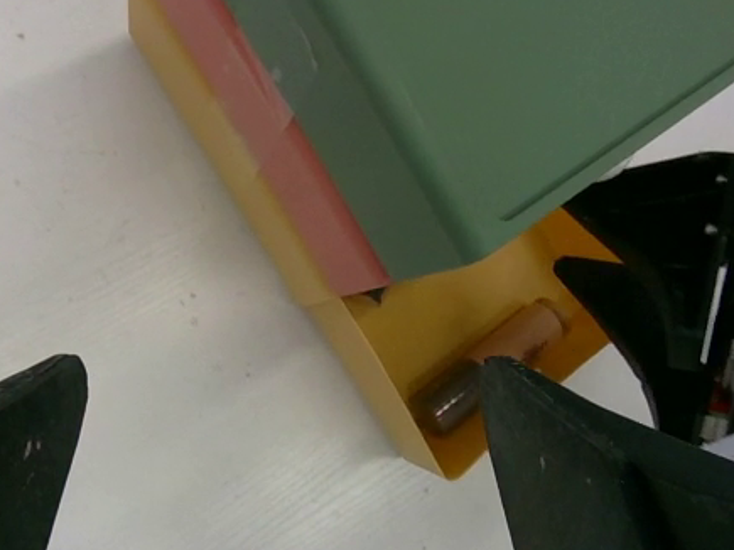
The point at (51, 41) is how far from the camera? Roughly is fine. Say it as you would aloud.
fifteen inches
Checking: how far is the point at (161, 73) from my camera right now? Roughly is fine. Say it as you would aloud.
fifteen inches
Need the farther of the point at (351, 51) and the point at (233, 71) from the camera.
the point at (233, 71)
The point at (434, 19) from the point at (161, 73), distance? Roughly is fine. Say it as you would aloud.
nine inches
